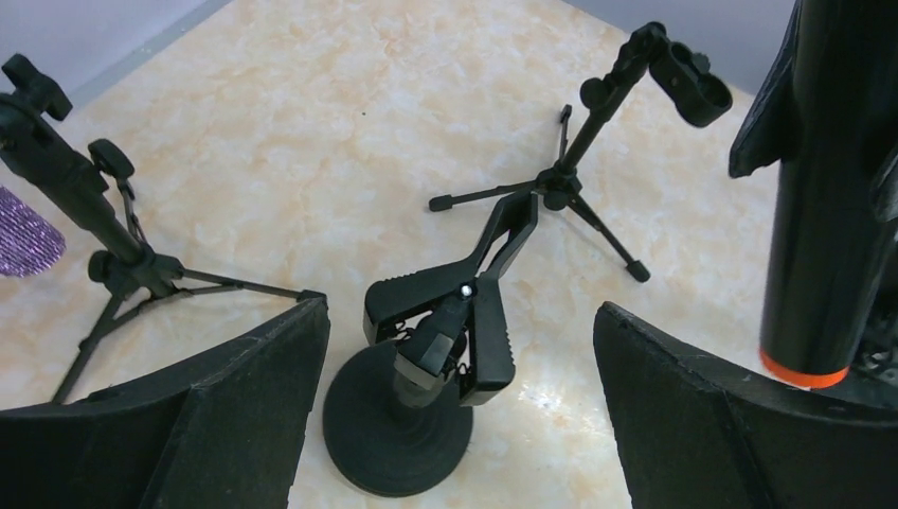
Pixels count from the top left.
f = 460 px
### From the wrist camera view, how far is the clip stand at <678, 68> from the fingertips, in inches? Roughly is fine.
9 in

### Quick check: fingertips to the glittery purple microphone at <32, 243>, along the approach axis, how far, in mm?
95 mm

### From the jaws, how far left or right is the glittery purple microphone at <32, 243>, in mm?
250 mm to the left

